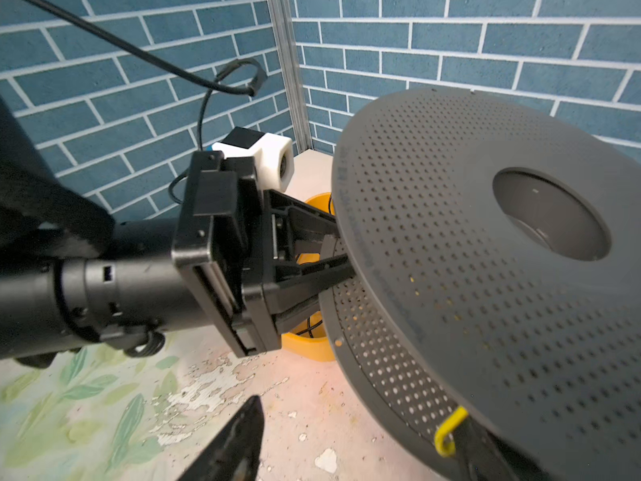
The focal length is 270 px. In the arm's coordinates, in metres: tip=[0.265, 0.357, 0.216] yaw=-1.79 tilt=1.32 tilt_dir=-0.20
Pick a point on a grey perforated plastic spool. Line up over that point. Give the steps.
Grey perforated plastic spool: pixel (581, 353)
Where the gripper would land: below the image
Offset right in the image ≈ 0.069 m
Offset up in the image ≈ 0.003 m
Image right, in the arm's axes = (cos(yaw), sin(yaw)) = (cos(-1.79), sin(-1.79)) = (-0.217, -0.976)
Image up, in the arm's axes = (-sin(yaw), cos(yaw)) = (0.976, -0.217)
Move = offset right × image right + offset up × image up = 0.069 × (-0.217, -0.976) + 0.003 × (0.976, -0.217) = (-0.012, -0.068) m
Target = tip + move = (0.265, 0.357) + (-0.012, -0.068) = (0.253, 0.289) m
Distance to move = √((-0.012)² + (-0.068)²) = 0.069 m
Lined up already (within 0.02 m)? 0.069 ≥ 0.02, so no
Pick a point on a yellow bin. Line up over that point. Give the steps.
Yellow bin: pixel (314, 348)
Where the gripper would land: below the image
Offset right in the image ≈ -0.050 m
Offset up in the image ≈ 0.112 m
Image right, in the arm's axes = (cos(yaw), sin(yaw)) = (cos(-1.79), sin(-1.79)) = (-0.217, -0.976)
Image up, in the arm's axes = (-sin(yaw), cos(yaw)) = (0.976, -0.217)
Move = offset right × image right + offset up × image up = -0.050 × (-0.217, -0.976) + 0.112 × (0.976, -0.217) = (0.120, 0.024) m
Target = tip + move = (0.265, 0.357) + (0.120, 0.024) = (0.385, 0.381) m
Distance to move = √(0.120² + 0.024²) = 0.122 m
Lined up already (within 0.02 m)? 0.122 ≥ 0.02, so no
